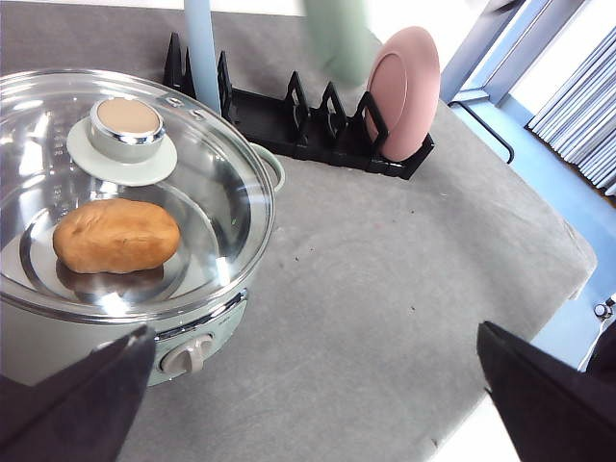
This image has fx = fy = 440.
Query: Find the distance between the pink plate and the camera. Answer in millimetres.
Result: About 636 millimetres
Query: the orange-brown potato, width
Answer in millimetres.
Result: About 61 millimetres
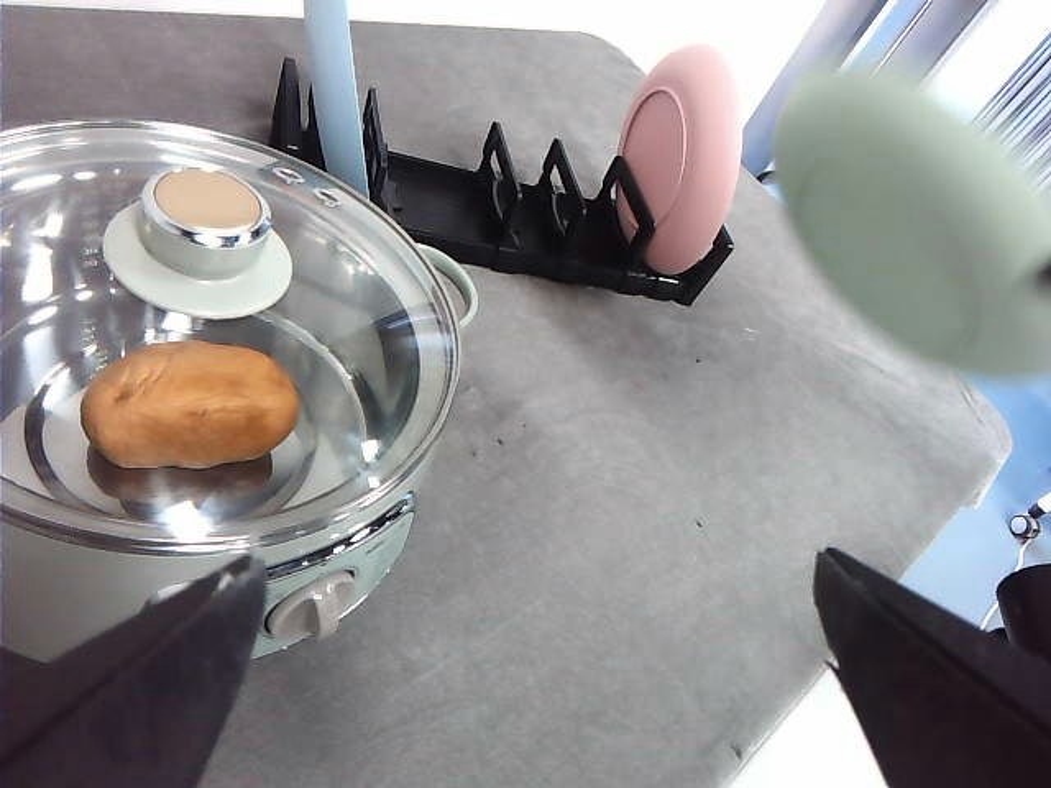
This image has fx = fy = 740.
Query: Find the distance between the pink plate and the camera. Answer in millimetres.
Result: About 636 millimetres
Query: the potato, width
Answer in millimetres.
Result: About 62 millimetres
